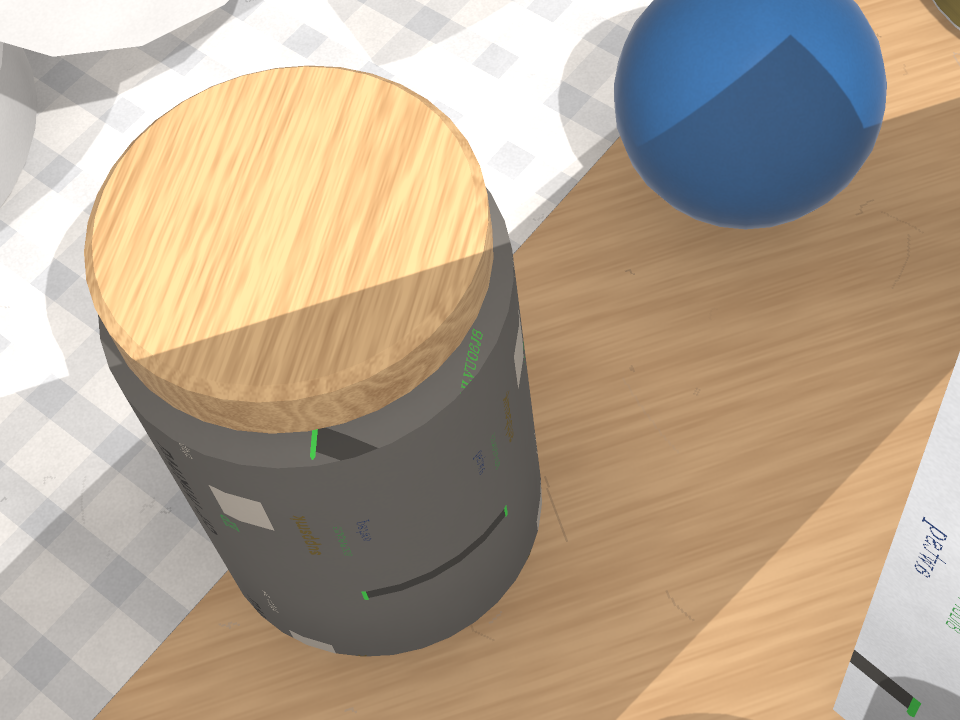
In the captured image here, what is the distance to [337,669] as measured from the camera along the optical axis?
1.161ft

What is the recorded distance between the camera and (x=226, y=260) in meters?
0.263

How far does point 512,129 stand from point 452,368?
172mm

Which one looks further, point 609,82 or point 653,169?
point 609,82

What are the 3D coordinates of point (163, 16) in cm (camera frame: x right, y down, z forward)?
(-7.3, -7.9, 35.7)

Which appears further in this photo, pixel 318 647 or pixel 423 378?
pixel 318 647

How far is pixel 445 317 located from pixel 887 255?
0.180 meters

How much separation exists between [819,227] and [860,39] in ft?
0.190

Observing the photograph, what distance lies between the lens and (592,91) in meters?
0.432

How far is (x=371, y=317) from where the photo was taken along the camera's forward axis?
10.04 inches

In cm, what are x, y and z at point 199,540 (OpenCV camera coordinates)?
(-6.8, 4.4, 37.3)

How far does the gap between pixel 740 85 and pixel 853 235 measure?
0.068 metres

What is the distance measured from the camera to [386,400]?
26.0 centimetres

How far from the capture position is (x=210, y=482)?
280mm

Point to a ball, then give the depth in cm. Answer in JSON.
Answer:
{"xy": [749, 105], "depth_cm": 35.3}

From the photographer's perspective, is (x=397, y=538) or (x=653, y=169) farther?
(x=653, y=169)

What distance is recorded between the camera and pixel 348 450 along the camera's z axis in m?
0.264

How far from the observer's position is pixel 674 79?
359mm
